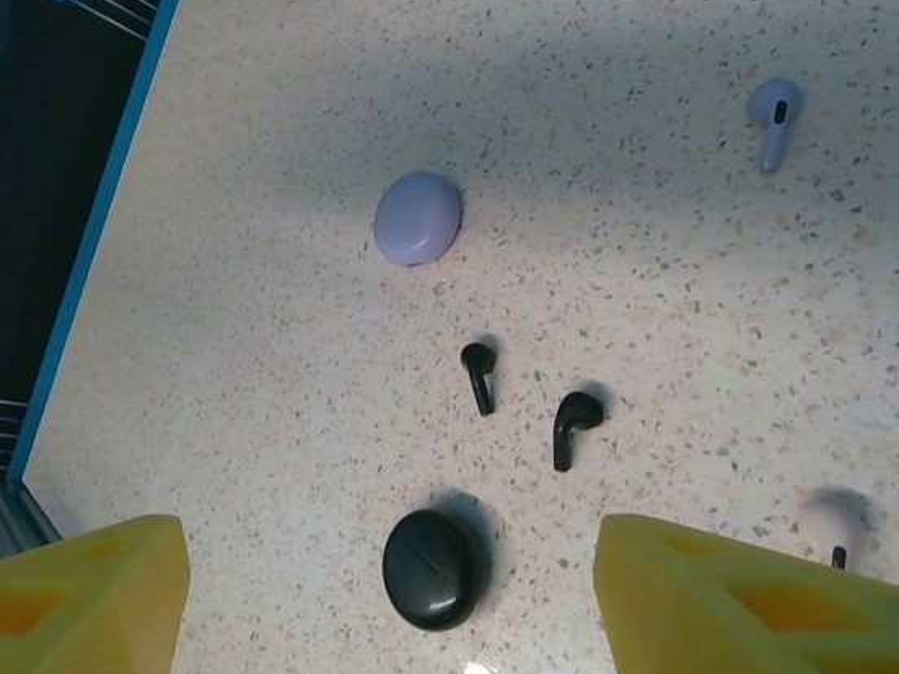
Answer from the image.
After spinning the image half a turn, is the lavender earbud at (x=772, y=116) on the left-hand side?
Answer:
Yes.
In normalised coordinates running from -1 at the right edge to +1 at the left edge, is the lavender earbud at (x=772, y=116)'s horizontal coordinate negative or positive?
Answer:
Negative.
